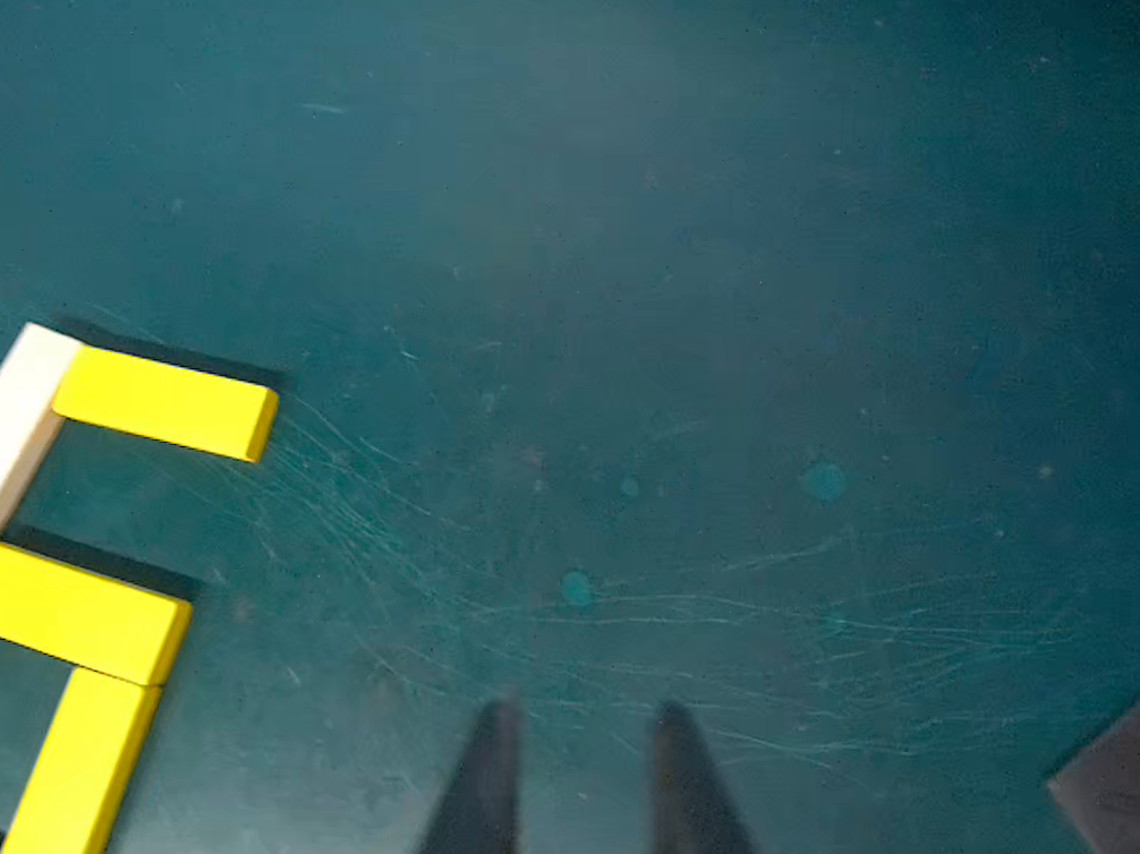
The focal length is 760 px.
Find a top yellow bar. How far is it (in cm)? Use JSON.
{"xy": [124, 393], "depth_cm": 34.2}
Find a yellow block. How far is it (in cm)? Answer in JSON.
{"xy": [101, 723], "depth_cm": 30.1}
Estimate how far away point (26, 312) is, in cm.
37.2
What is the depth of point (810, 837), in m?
0.292
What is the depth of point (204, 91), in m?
0.414
